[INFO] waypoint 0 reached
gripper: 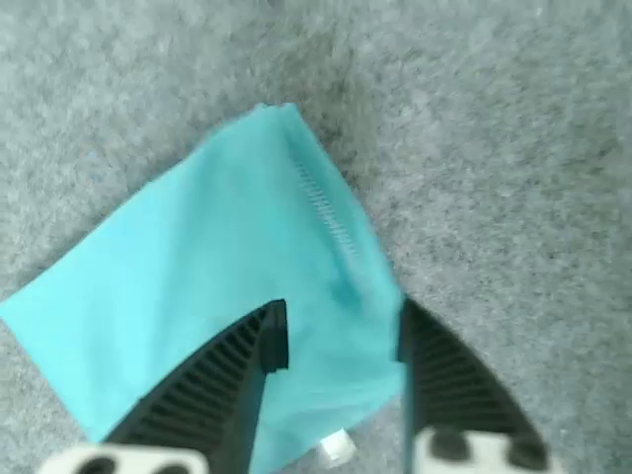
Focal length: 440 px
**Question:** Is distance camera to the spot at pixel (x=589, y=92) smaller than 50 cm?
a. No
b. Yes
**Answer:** b

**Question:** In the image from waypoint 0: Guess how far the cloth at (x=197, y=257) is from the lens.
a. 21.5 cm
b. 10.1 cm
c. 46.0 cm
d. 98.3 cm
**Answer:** a

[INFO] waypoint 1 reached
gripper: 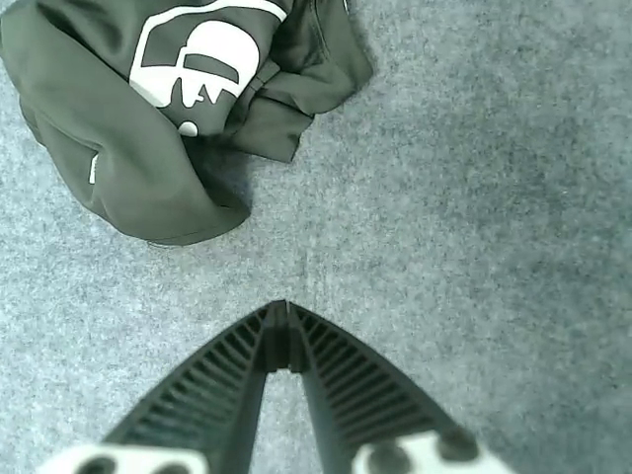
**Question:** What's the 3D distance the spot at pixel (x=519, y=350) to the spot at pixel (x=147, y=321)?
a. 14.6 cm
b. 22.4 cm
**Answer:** b

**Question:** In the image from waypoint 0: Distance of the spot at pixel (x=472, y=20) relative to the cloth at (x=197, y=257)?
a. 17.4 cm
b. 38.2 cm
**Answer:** a

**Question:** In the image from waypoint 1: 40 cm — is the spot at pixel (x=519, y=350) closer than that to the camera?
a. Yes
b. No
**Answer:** a

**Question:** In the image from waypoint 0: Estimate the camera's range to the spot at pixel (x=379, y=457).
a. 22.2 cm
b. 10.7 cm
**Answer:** a

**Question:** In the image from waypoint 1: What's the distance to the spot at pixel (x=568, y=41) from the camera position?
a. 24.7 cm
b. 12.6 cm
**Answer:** a

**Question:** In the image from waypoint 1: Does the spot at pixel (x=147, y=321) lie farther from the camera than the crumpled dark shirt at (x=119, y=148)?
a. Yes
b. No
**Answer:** a

